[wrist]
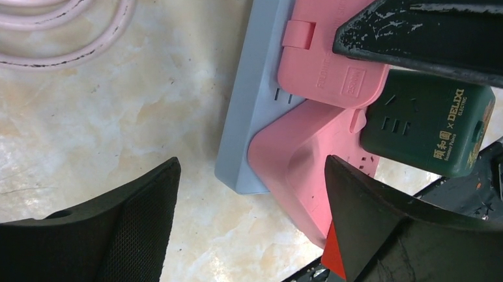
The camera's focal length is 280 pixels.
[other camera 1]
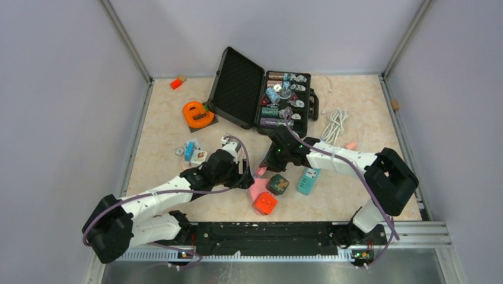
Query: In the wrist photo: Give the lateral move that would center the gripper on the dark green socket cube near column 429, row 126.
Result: 100 millimetres to the right
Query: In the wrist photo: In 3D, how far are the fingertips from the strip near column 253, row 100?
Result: 37 millimetres
